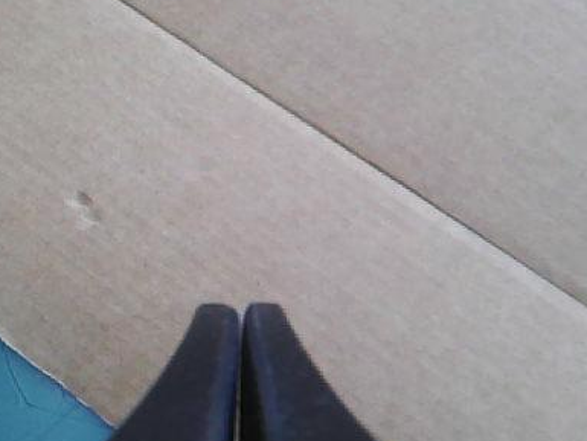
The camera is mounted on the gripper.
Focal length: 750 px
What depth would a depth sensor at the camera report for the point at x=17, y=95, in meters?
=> 0.235 metres
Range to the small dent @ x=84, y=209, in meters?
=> 0.228 metres
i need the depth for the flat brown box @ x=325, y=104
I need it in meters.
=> 0.237 metres
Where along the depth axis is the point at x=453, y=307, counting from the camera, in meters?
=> 0.231 metres
